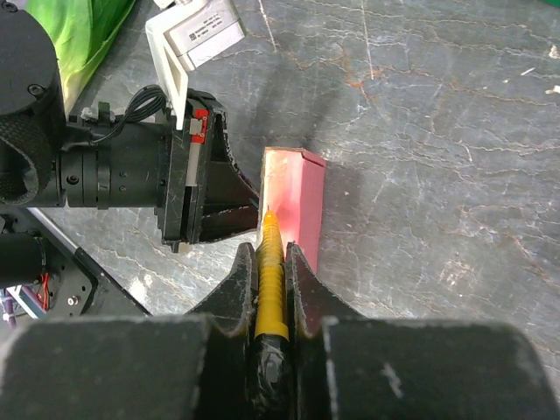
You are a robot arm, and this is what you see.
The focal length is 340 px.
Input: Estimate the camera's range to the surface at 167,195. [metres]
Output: 0.206 m
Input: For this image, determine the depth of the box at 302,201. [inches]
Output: 8.9 in
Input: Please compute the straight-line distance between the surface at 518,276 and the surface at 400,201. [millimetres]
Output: 95 mm
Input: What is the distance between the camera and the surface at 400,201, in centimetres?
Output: 26.4 cm
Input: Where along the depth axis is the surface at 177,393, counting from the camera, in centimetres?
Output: 3.3 cm
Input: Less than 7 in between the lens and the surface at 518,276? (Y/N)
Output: N
